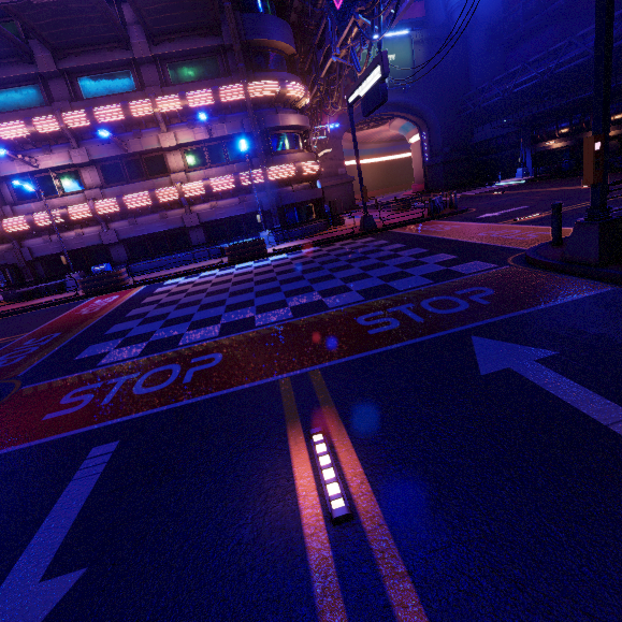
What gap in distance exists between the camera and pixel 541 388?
13.1 feet

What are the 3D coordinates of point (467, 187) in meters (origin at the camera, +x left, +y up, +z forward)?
(-19.08, 15.07, 41.23)

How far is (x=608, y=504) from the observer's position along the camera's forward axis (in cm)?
261

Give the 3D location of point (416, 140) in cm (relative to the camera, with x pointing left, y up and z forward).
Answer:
(-1659, 2697, 5319)

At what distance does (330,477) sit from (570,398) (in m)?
2.74

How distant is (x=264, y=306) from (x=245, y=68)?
56.8ft

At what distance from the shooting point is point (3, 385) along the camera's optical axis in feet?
25.7

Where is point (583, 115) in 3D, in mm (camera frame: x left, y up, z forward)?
(-23974, 17208, 29518)

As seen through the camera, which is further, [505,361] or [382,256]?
[382,256]

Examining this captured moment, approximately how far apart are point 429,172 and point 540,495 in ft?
171

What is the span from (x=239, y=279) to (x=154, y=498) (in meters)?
11.2

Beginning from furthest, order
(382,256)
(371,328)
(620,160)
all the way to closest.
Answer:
(620,160), (382,256), (371,328)

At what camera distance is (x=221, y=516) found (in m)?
3.24

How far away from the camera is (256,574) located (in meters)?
2.67

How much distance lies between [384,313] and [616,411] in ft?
13.9

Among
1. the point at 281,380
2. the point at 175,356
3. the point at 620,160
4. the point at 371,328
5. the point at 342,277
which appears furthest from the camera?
the point at 620,160

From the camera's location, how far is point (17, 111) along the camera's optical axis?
1899 cm

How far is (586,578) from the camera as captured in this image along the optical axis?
2.21m

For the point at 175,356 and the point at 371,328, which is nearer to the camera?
the point at 371,328

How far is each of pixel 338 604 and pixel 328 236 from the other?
19507mm

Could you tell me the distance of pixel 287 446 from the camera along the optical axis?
13.0ft

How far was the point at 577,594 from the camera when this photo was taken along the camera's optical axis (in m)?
2.14

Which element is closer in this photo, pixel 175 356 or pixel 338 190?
pixel 175 356
